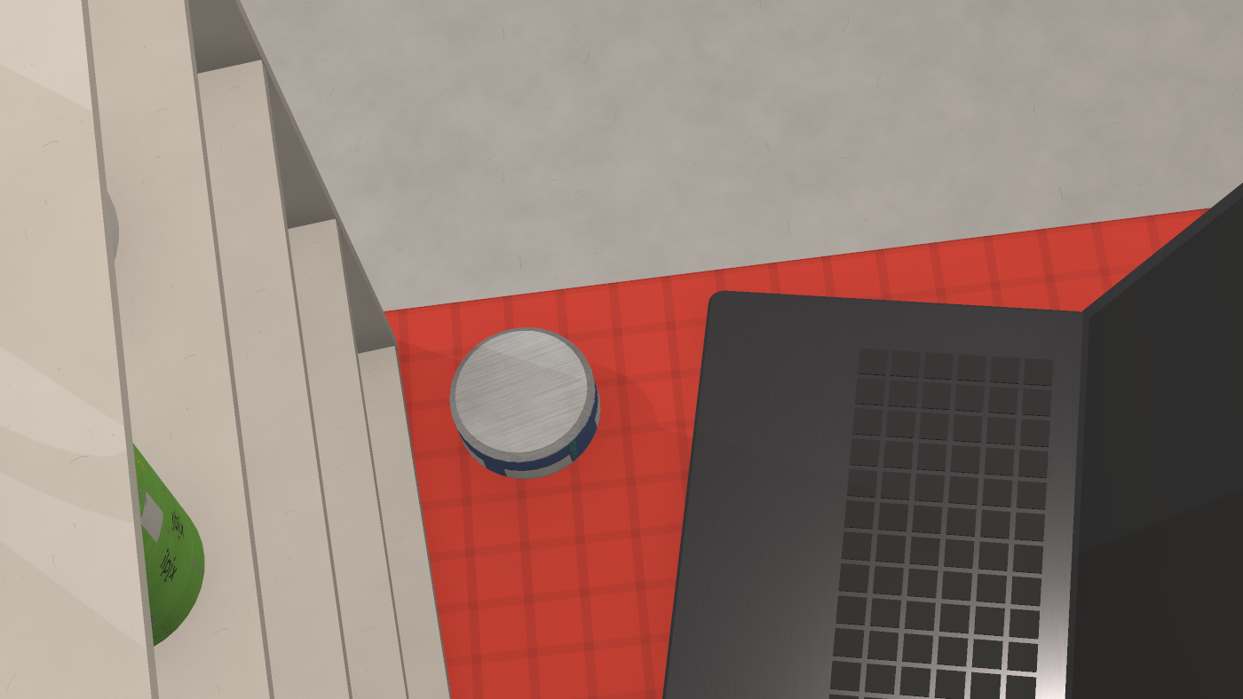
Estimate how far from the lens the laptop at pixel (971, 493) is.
1.4 metres
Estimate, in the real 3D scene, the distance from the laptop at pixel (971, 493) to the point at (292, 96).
1.2 metres
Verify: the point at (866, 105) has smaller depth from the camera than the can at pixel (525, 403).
no
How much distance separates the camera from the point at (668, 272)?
2.3 metres
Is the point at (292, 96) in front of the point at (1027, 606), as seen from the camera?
no
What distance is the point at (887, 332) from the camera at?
1.4 metres
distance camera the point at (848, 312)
1.4 metres
